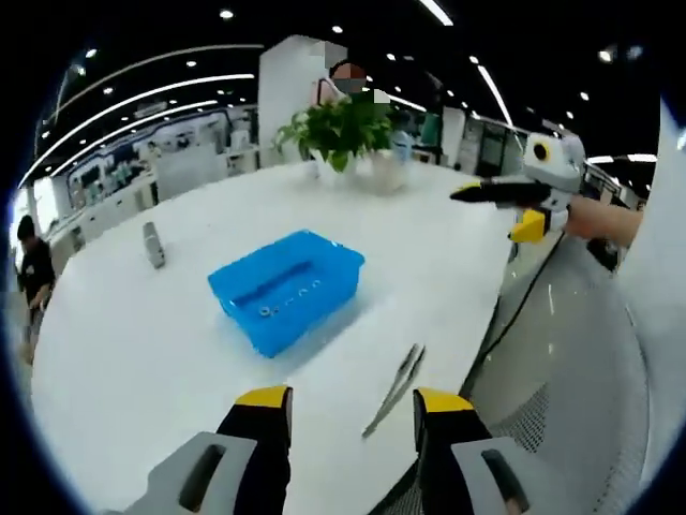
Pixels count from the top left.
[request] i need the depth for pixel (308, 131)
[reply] approximately 597 millimetres
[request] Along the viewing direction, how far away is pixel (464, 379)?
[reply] approximately 211 millimetres
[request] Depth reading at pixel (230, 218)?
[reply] approximately 502 millimetres
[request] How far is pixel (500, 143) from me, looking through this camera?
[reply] approximately 3472 millimetres
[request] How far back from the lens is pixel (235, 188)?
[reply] approximately 731 millimetres
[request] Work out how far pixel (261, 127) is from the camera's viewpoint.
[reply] approximately 2619 millimetres
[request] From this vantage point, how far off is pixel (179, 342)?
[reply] approximately 214 millimetres
